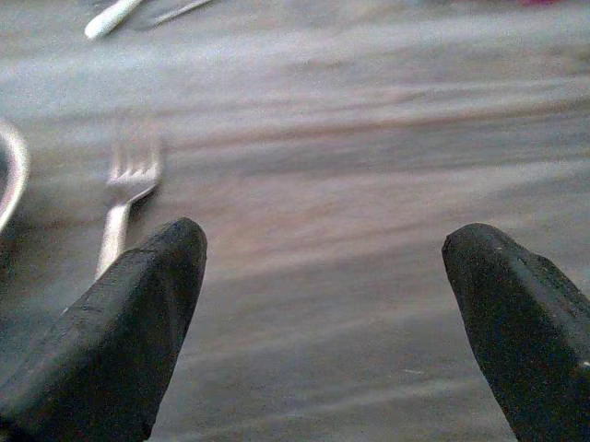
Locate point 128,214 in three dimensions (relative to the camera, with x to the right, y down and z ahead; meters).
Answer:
(-0.068, -0.001, 0.152)

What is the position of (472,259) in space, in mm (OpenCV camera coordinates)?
(42, 10, 87)

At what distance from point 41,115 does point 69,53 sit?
0.077 meters

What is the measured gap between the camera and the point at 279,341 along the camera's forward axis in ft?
0.379

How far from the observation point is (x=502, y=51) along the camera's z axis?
0.231 meters

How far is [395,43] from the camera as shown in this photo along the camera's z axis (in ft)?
0.797

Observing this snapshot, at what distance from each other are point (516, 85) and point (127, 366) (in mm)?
231

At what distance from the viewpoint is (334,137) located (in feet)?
0.594

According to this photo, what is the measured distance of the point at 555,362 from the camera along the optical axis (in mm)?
59

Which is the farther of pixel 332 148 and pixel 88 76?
pixel 88 76

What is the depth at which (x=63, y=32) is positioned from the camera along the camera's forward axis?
277mm

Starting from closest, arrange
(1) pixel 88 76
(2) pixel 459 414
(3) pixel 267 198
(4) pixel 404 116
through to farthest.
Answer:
1. (2) pixel 459 414
2. (3) pixel 267 198
3. (4) pixel 404 116
4. (1) pixel 88 76

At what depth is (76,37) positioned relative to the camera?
27.0 cm

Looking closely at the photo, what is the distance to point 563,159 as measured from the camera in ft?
0.536

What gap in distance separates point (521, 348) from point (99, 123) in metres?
0.206

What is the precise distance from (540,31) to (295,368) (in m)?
0.272

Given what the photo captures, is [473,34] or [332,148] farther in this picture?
[473,34]

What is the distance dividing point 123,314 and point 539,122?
203 mm

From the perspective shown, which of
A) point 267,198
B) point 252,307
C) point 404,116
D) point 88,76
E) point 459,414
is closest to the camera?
point 459,414

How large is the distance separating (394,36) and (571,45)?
0.109m

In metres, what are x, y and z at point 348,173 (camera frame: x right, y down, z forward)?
(0.024, -0.019, 0.164)

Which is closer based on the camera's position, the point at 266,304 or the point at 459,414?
the point at 459,414

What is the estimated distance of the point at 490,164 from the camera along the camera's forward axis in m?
0.164
